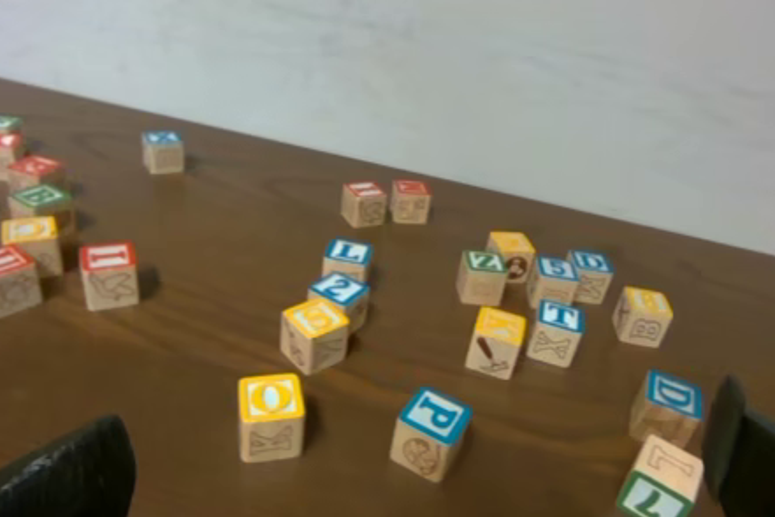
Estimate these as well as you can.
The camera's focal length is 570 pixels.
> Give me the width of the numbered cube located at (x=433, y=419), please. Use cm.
3.2 cm
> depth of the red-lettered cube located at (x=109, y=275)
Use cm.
34.8 cm
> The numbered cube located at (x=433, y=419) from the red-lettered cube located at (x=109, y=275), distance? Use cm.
21.8 cm
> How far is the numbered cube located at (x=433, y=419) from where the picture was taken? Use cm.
28.2 cm
